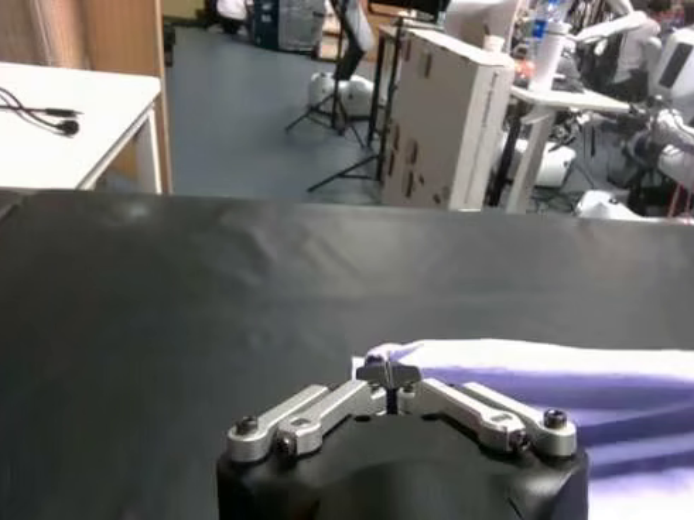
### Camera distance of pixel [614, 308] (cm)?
45.8 centimeters.

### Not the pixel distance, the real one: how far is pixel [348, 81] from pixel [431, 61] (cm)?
226.9 centimeters.

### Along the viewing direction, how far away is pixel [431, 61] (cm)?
147.2 centimeters.

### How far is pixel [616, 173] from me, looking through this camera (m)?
3.312 meters.

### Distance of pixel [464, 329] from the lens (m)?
0.407 meters.

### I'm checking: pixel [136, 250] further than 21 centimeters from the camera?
Yes.

